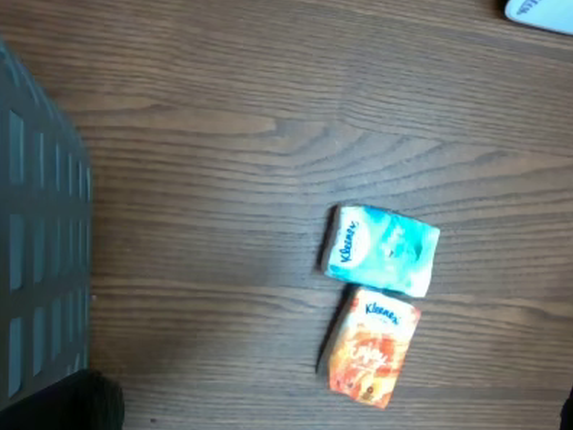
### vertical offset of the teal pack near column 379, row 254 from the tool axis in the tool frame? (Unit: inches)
It's 3.3 inches down in the gripper's frame.

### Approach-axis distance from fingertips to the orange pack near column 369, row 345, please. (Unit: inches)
Estimated 7.5 inches.

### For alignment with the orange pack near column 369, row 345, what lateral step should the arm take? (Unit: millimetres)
For the orange pack near column 369, row 345: 22 millimetres right.

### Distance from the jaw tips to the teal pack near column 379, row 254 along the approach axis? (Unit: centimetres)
Around 21.7 centimetres forward.

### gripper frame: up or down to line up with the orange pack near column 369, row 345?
Go down.

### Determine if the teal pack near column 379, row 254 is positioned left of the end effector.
no

